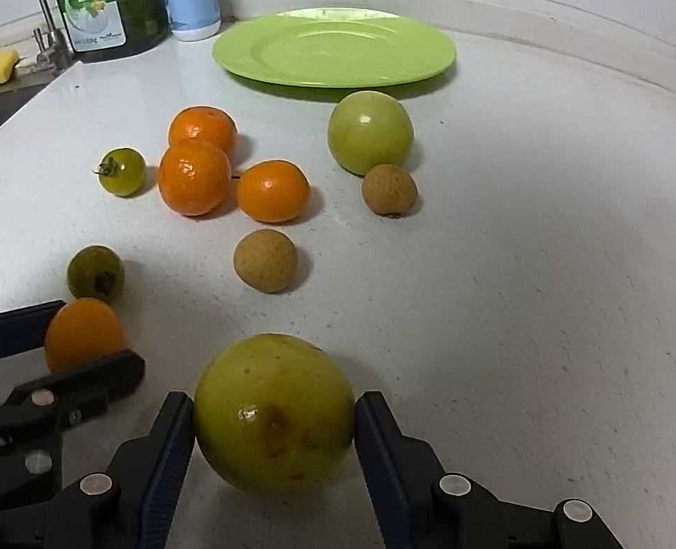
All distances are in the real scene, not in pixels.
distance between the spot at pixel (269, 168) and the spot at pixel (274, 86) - 6in
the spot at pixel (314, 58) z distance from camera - 14in
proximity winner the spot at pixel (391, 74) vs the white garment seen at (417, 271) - no white garment visible
